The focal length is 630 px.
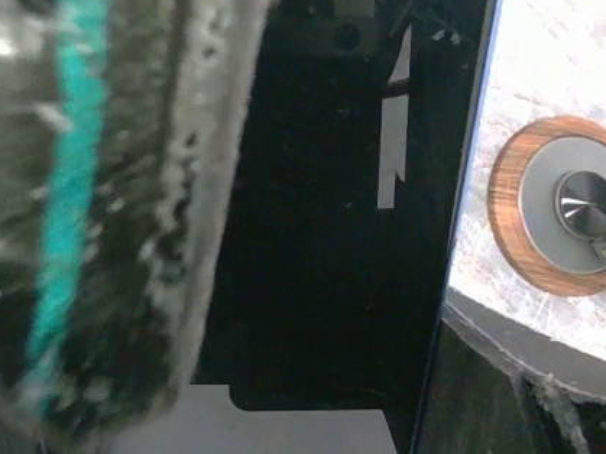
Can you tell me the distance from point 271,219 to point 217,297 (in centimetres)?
1.6

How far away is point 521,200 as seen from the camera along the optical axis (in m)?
0.327

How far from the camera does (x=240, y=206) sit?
0.088m

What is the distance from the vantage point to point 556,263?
0.332 metres

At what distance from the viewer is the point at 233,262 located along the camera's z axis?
0.305ft

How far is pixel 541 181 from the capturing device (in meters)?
0.332

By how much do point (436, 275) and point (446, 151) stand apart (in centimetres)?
2.1

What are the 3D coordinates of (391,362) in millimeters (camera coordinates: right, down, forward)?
(14, 22, 107)

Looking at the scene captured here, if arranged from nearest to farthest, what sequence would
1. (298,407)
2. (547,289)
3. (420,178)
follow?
(420,178)
(298,407)
(547,289)

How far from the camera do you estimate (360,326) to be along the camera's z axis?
0.102m

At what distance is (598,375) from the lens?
0.083 meters

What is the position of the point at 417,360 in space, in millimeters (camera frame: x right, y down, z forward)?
(19, 22, 108)

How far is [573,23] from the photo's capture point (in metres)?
0.355

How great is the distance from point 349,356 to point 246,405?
2.0 centimetres

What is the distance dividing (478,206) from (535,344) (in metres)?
0.243

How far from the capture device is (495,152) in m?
0.335

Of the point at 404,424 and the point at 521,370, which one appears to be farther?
the point at 404,424

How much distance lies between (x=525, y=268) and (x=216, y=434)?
0.252 m

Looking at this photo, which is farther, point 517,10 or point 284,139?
point 517,10

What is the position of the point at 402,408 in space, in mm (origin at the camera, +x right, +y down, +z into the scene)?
(17, 31, 113)

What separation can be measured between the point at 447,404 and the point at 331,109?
2.13 inches

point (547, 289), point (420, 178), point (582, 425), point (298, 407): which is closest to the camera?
point (582, 425)

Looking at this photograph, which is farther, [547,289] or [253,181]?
[547,289]
